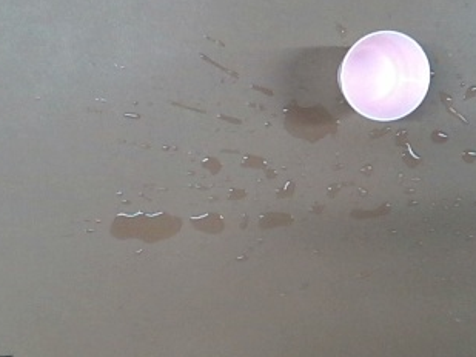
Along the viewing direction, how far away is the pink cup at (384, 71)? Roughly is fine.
~57 centimeters.

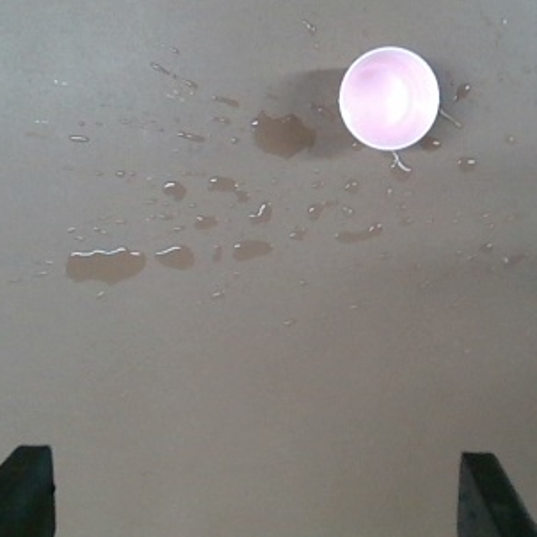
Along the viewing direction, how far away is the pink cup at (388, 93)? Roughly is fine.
~58 centimeters.

